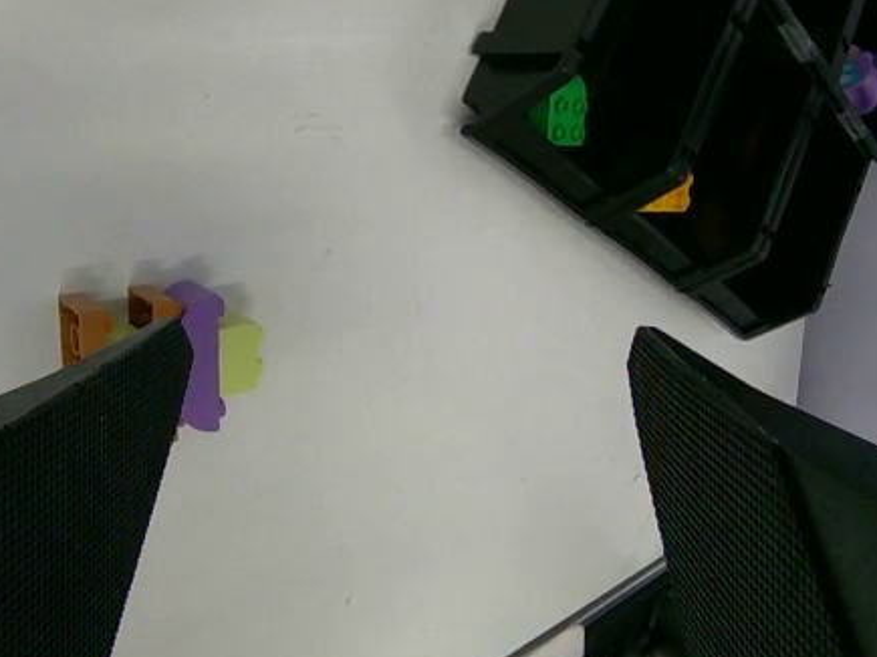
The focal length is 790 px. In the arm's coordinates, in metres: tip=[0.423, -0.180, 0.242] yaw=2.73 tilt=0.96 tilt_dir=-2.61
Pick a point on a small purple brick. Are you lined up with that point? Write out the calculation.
Small purple brick: pixel (204, 307)
Where the gripper would land if lowered straight down: (65, 214)
Offset right in the picture: about 0.048 m
Offset up in the picture: about -0.041 m
Picture right, in the arm's axes = (cos(yaw), sin(yaw)) = (cos(2.73), sin(2.73)) = (-0.916, 0.400)
Picture up, in the arm's axes = (-sin(yaw), cos(yaw)) = (-0.400, -0.916)
Move = offset right * picture right + offset up * picture up = 0.048 * (-0.916, 0.400) + (-0.041) * (-0.400, -0.916) = (-0.028, 0.057) m
New position = tip + move = (0.423, -0.180) + (-0.028, 0.057) = (0.395, -0.123) m
Length of the move = sqrt((-0.028)^2 + 0.057^2) = 0.064 m
Lined up (within 0.02 m)? 0.064 >= 0.02, so no
